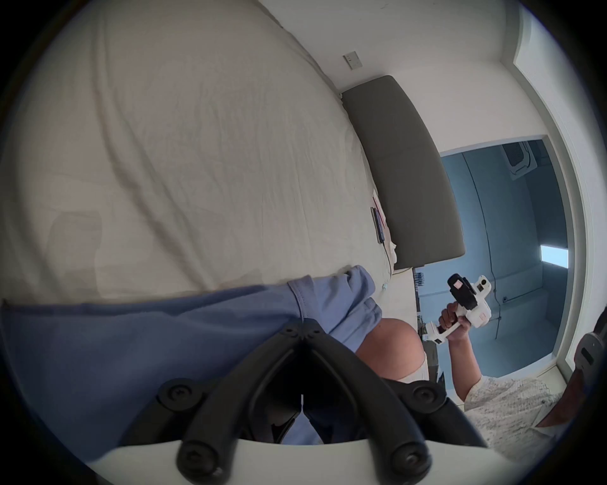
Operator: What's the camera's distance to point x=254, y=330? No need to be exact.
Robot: Its depth is about 12 cm.
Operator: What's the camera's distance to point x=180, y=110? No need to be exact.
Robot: Its depth is about 10 cm.
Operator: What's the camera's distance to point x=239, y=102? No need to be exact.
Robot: Its depth is about 17 cm.
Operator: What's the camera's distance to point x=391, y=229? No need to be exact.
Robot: Its depth is about 103 cm.
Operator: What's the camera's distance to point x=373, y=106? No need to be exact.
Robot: Its depth is about 102 cm.
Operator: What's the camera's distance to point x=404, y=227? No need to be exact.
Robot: Its depth is about 99 cm.
